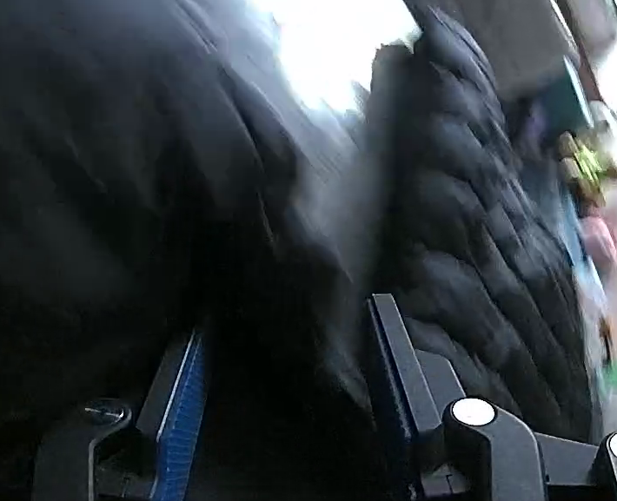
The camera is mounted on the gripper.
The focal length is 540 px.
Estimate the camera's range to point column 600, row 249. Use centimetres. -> about 236.2 cm
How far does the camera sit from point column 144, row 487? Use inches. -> about 2.9 in
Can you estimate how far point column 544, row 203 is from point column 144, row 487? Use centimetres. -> about 268.9 cm
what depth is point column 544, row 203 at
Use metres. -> about 2.471 m
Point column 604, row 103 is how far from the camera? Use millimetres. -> about 2802 mm
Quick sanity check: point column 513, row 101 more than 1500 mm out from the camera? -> yep
